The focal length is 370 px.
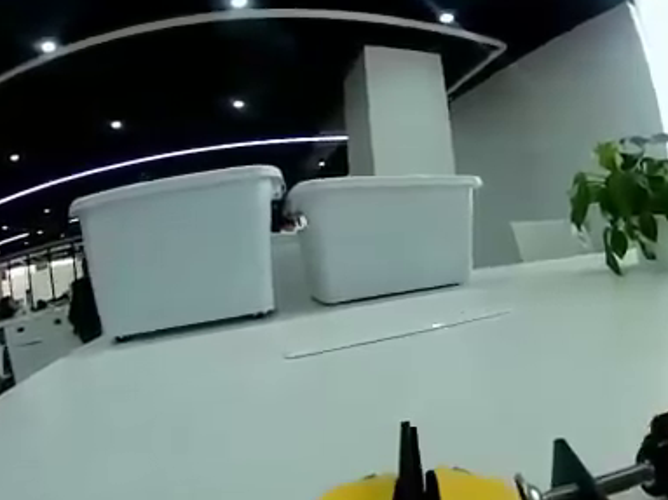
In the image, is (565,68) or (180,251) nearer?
(180,251)

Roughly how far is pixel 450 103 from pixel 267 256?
4.55 metres

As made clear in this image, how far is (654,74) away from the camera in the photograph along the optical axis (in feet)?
5.31

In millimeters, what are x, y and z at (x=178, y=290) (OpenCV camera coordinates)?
(-295, 66, 647)

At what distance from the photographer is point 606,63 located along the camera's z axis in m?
2.04

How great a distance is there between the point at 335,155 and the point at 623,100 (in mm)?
4365

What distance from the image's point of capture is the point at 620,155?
2.112ft

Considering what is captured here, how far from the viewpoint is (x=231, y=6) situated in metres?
2.34

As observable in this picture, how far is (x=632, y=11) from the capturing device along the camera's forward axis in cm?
163.2

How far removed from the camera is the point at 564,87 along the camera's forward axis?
8.376 ft

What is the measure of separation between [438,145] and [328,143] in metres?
2.80

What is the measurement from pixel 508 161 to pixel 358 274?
3402mm

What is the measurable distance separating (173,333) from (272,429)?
495 millimetres

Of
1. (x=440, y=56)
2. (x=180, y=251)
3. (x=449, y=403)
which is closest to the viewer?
(x=449, y=403)

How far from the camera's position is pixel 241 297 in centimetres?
67.8

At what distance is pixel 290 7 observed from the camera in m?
2.48

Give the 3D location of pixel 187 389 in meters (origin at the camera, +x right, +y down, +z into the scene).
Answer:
(-0.147, 0.126, 0.318)

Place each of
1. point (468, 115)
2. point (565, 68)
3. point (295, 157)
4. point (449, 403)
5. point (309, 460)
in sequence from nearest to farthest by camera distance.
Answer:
point (309, 460)
point (449, 403)
point (565, 68)
point (468, 115)
point (295, 157)

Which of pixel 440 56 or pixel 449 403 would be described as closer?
pixel 449 403

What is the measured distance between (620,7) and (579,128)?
117.8 cm

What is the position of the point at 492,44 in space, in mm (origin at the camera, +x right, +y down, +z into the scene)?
(1434, -2122, 3026)

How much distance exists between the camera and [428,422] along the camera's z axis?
194 millimetres

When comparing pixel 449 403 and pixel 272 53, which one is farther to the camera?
pixel 272 53
